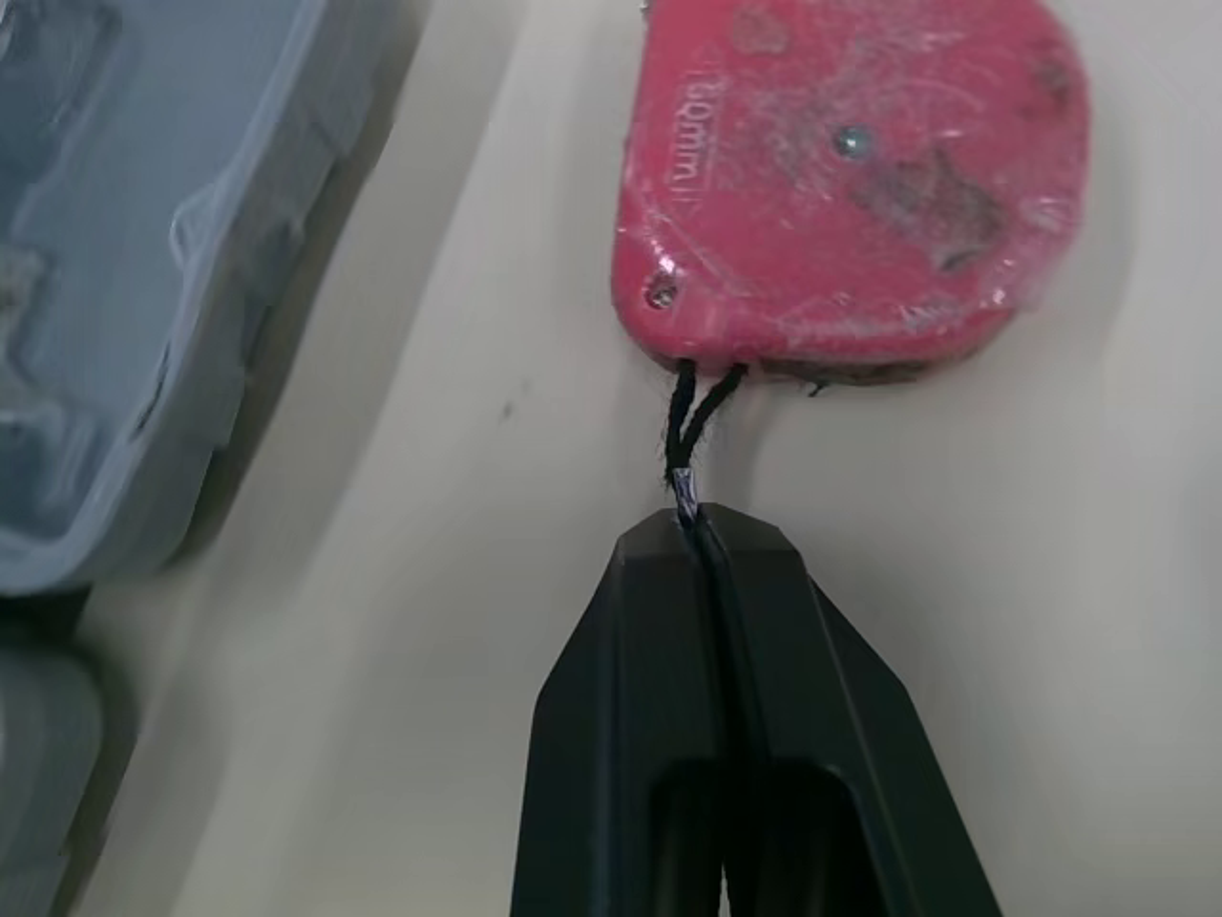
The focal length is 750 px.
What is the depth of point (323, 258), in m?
0.12
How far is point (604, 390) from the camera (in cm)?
10.9
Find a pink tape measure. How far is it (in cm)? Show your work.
Location: (854, 172)
Endpoints: (621, 191), (1083, 191)
Apparent size = 1083 - 621 = 462 px
True size ~ 5.5 cm
Distance = focal length * true size / apparent size = 750 * 5.5 / 462 = 8.9 cm
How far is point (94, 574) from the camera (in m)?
0.10
